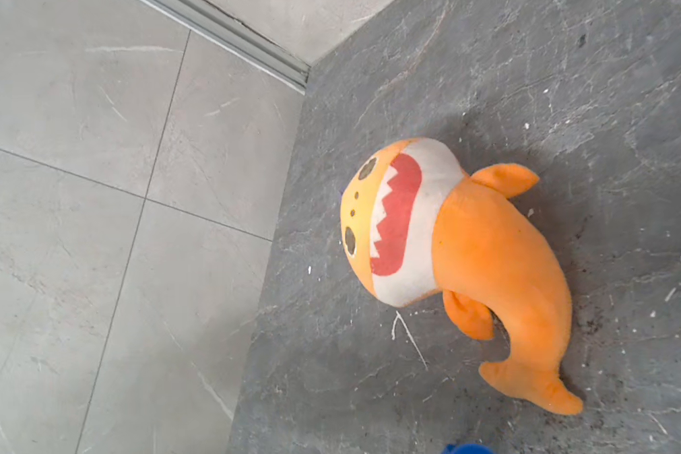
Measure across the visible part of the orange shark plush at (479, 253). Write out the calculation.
True size ≈ 18.2 cm
Opposite edges: (363, 164), (571, 324)
Size in pixels = √((571 - 363)² + (324 - 164)²) = 262 px
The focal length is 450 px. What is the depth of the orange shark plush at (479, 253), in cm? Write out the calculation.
Depth = focal length × true size / size in pixels = 450 × 18.2 / 262 = 31.3 cm
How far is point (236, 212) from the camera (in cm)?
73.8
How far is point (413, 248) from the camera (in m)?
0.31
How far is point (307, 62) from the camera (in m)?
0.78
